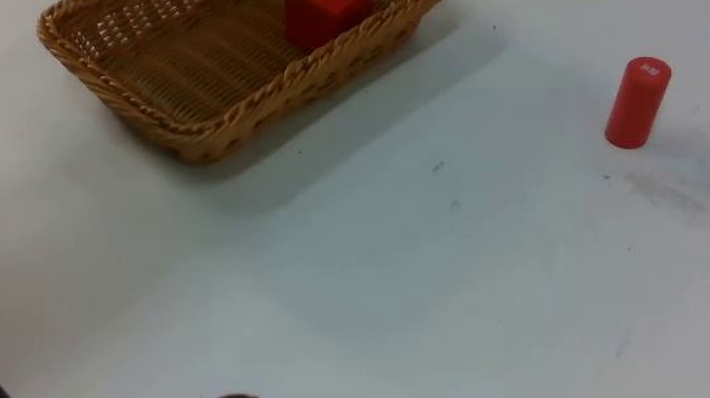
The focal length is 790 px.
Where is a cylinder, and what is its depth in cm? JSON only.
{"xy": [639, 101], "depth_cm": 53.1}
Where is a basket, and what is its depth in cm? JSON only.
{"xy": [114, 83], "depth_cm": 53.4}
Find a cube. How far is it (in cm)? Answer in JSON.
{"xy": [327, 0], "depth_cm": 58.5}
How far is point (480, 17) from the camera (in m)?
0.676
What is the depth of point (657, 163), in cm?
55.1
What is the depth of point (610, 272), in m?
0.491
